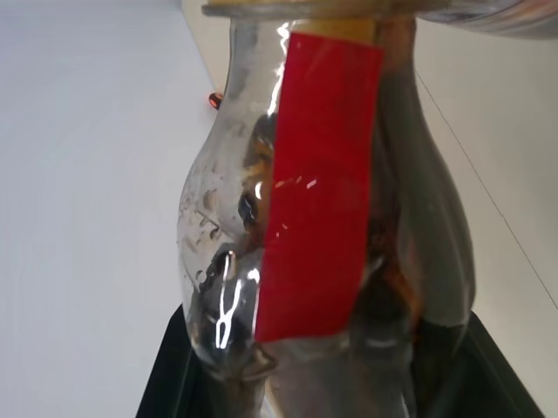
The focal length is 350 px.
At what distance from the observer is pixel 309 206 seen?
70 millimetres

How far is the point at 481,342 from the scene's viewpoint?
7.0 cm

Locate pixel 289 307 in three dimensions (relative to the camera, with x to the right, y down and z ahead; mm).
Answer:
(2, 19, 68)

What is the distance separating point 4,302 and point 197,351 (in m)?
0.43

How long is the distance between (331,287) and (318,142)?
1.31 inches

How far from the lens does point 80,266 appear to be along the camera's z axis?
0.42 meters

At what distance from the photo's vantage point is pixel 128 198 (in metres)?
0.48

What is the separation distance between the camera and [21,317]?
1.232 ft

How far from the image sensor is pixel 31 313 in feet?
1.25

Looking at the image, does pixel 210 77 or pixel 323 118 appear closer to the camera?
pixel 323 118

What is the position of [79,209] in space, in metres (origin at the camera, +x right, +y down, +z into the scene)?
(-0.270, -0.004, 0.462)

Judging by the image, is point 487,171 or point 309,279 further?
point 487,171

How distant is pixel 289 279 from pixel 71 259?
1.451ft

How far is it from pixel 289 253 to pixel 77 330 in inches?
15.96

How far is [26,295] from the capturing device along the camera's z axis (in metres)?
0.39

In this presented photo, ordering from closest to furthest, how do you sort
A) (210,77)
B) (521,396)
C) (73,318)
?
(521,396), (73,318), (210,77)

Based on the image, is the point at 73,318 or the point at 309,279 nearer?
the point at 309,279

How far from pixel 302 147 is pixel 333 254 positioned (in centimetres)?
2.6

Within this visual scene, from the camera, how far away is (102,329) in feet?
1.25

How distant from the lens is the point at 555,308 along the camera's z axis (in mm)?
228

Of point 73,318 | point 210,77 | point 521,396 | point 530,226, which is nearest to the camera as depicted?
point 521,396

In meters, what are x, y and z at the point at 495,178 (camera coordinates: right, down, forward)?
(0.153, -0.024, 0.240)

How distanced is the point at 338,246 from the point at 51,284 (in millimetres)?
443
